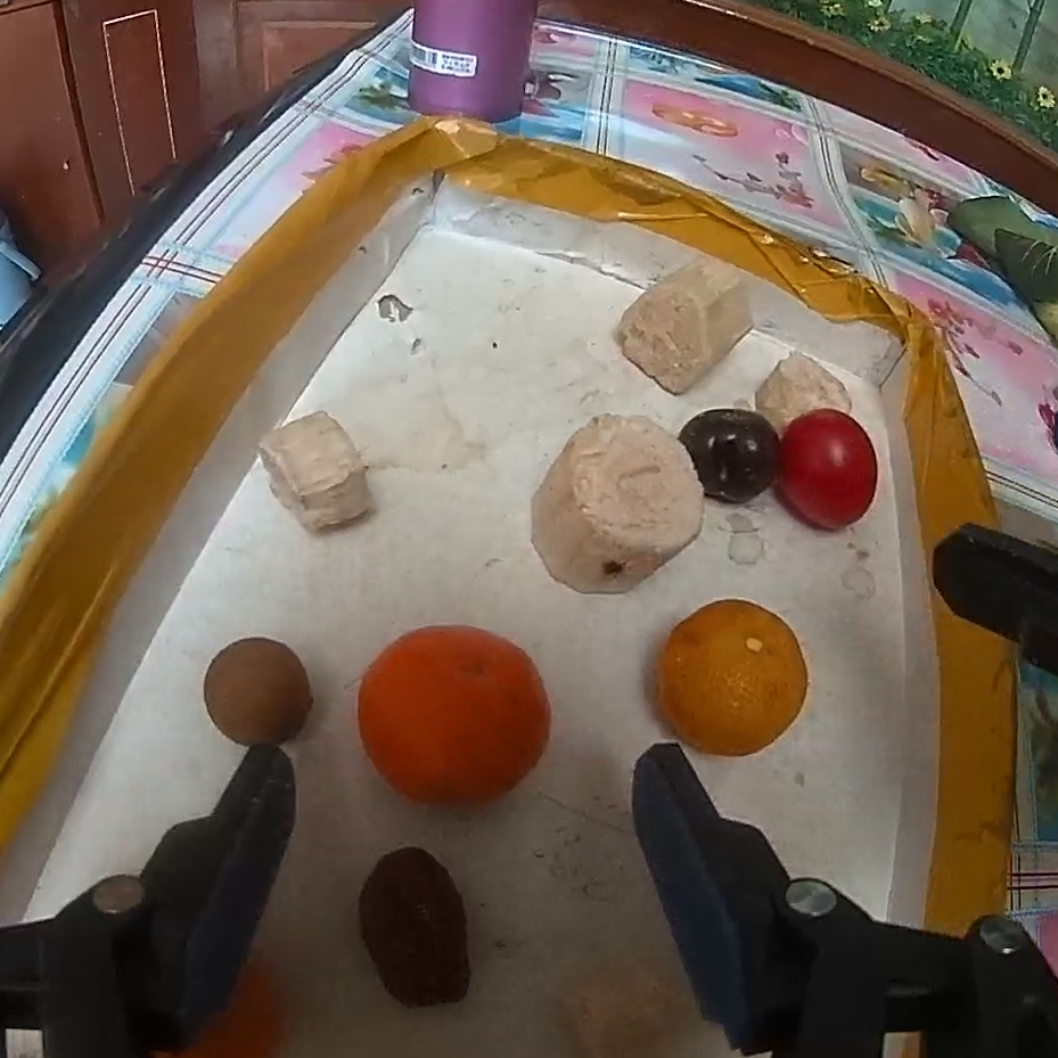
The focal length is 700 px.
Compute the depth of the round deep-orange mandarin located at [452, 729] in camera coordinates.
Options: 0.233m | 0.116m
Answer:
0.116m
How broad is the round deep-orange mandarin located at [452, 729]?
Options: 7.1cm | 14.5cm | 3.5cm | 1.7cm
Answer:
3.5cm
